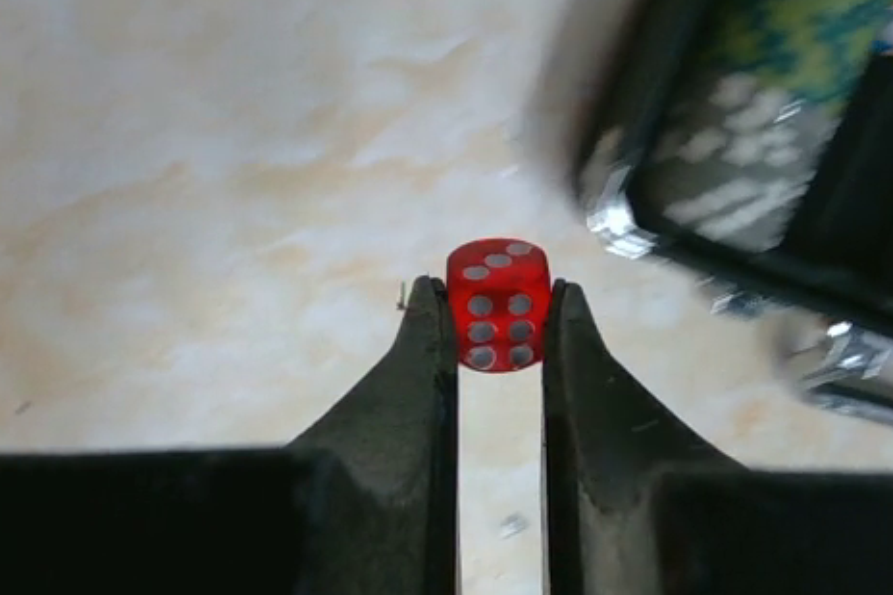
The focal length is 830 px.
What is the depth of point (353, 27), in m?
0.210
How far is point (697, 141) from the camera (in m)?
0.197
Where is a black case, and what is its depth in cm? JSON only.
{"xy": [838, 262], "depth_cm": 23.6}
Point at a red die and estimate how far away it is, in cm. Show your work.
Location: (497, 276)
Edges: (499, 239), (499, 370)
Size in the image = 370 - 239 = 131 px
Physical size ~ 2.2 cm
Distance from the camera = focal length * physical size / size in the image = 830 * 2.2 / 131 = 13.9 cm
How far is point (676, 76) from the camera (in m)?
0.201
